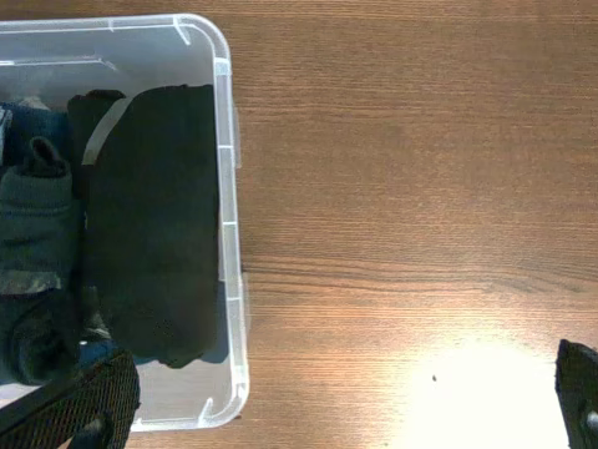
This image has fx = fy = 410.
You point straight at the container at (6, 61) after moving 24 cm to the left and 6 cm up.
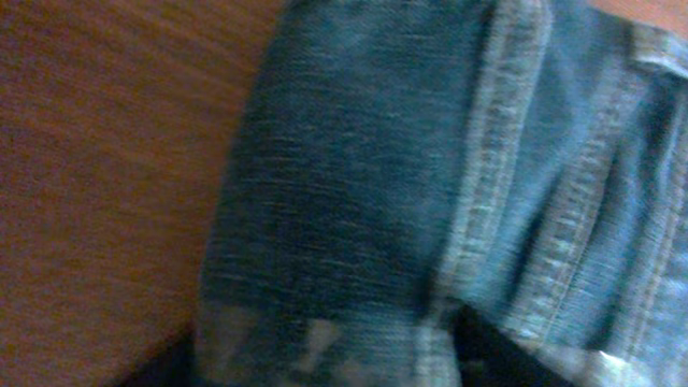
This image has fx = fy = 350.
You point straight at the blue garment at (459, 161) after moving 4 cm to the right and 3 cm up.
